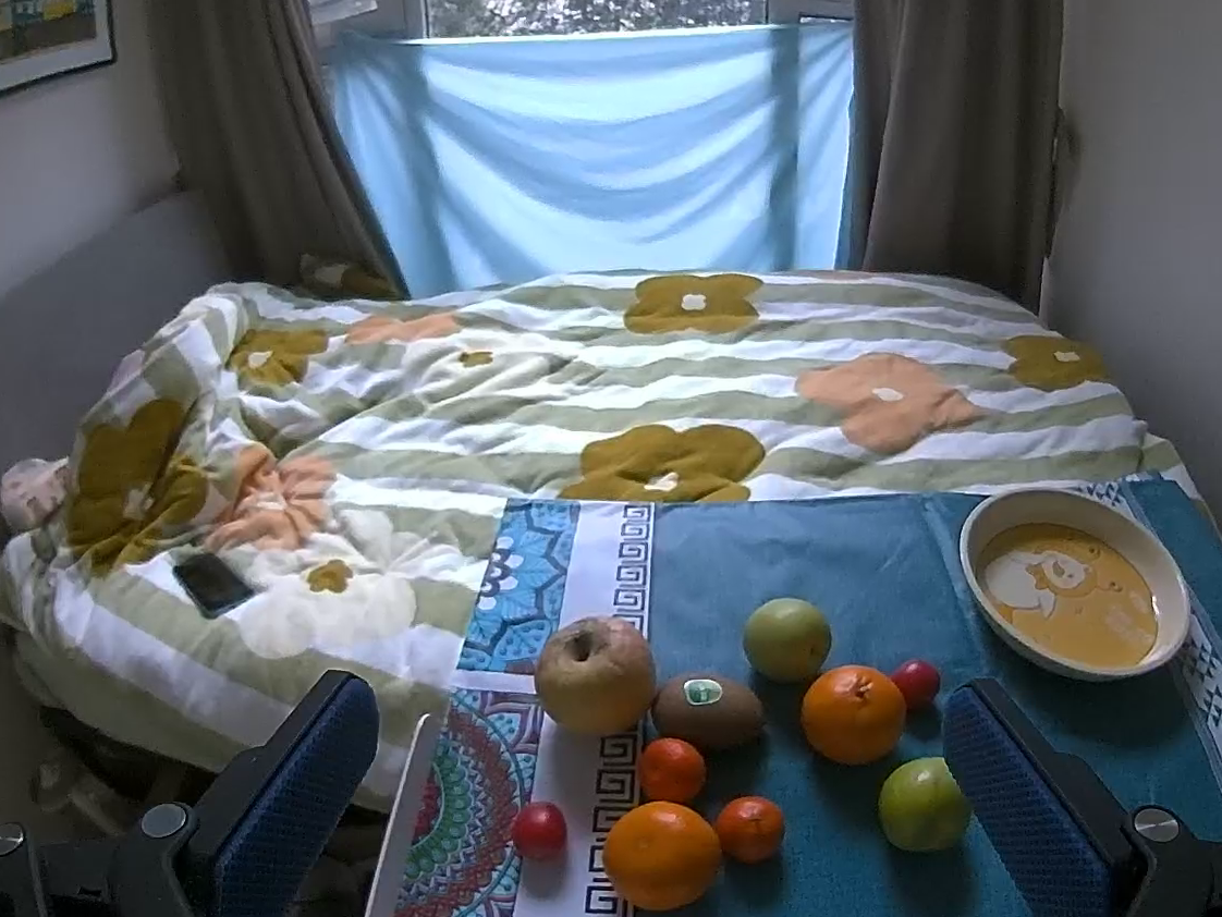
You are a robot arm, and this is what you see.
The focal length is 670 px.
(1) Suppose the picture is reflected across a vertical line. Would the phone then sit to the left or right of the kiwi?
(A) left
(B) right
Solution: (B) right
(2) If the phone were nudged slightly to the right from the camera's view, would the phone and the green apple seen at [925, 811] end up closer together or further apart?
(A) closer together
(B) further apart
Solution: (A) closer together
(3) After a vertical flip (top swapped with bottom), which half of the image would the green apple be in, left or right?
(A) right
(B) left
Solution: (A) right
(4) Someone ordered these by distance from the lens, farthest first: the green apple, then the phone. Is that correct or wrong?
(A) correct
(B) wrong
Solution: (B) wrong
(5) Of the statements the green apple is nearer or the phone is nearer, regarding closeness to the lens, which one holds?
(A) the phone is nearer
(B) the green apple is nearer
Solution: (B) the green apple is nearer
